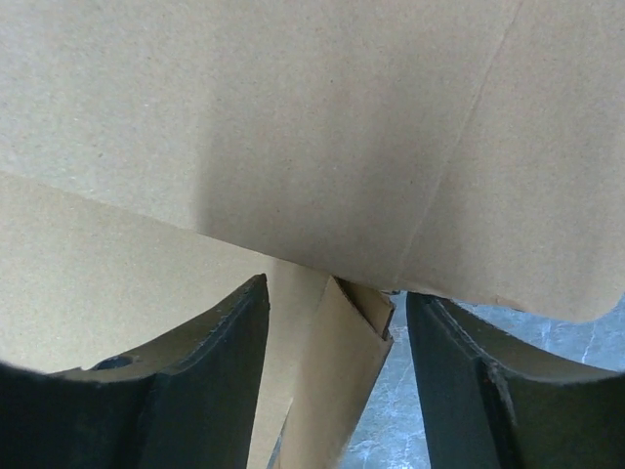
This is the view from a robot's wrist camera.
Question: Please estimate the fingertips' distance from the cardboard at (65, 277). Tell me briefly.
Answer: It measures 102 mm.

